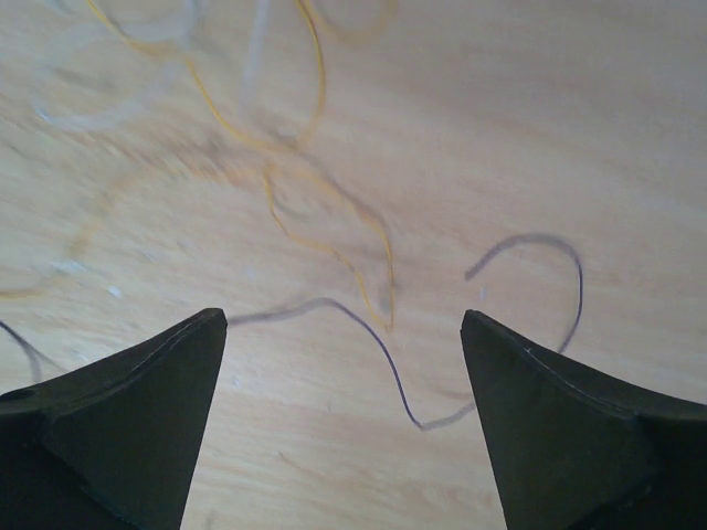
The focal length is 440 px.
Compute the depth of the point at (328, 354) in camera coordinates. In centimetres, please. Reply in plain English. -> Close to 32.7 centimetres.
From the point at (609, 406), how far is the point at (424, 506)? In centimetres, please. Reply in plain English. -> The distance is about 34.7 centimetres.
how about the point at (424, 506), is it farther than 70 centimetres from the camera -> nope
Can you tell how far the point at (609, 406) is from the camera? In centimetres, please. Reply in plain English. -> The camera is 6.8 centimetres from the point at (609, 406).
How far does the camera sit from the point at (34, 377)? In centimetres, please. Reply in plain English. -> Close to 30.5 centimetres.
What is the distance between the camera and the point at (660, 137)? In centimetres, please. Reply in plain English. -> Depth: 32.0 centimetres.
